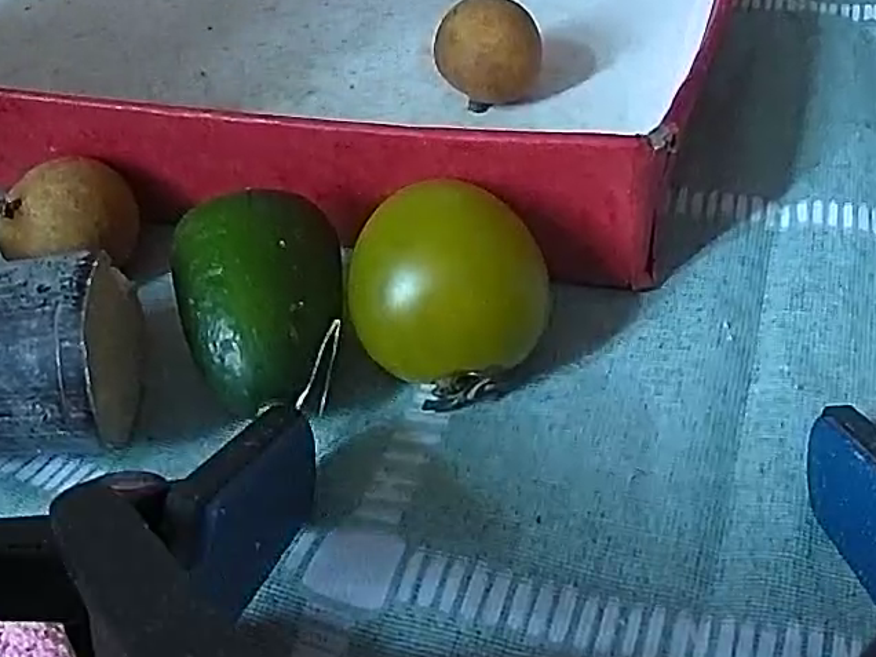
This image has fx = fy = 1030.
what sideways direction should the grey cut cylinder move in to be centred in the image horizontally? right
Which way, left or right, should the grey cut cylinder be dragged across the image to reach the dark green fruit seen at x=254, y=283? right
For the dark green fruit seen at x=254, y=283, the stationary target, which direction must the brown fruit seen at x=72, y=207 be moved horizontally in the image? right
